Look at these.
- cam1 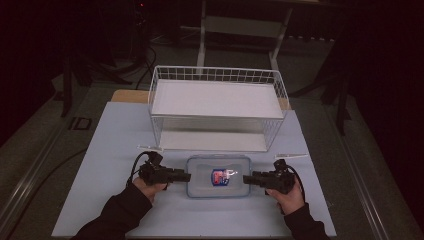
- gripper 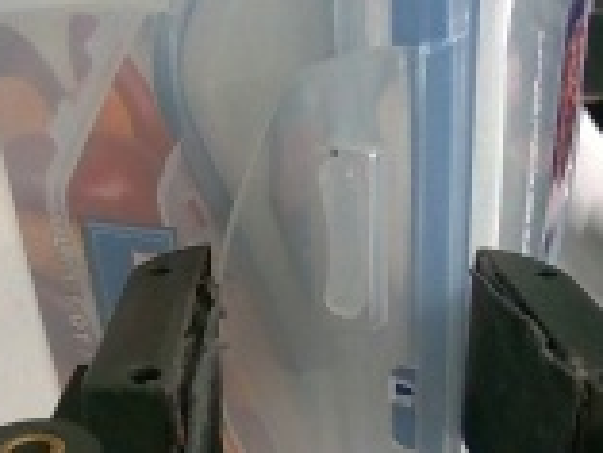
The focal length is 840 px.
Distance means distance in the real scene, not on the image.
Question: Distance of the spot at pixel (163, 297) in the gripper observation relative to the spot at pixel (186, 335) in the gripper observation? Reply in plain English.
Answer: Somewhere around 0.3 inches.

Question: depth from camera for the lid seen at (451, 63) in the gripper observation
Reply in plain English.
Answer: Around 3.4 inches.

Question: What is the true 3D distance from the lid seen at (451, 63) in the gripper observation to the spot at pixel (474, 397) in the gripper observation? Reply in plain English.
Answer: Around 1.5 inches.

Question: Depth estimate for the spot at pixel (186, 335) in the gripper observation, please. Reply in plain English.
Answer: The spot at pixel (186, 335) in the gripper observation sits about 3.4 inches away.

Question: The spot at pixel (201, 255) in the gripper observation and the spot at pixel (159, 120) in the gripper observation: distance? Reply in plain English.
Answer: Looks like 0.8 inches.

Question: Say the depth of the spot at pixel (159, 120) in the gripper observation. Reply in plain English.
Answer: About 4.3 inches from the camera.

